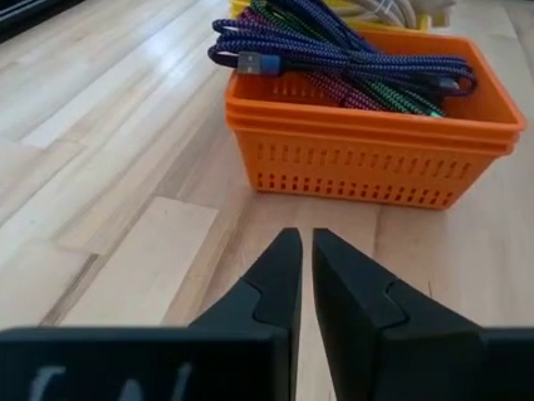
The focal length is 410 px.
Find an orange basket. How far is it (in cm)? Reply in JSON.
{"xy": [322, 150], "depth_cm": 22.3}
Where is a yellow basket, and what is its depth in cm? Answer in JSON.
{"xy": [370, 25], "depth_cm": 28.4}
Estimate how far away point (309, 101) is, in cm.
25.9
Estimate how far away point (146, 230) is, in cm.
23.3
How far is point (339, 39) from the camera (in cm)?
24.3
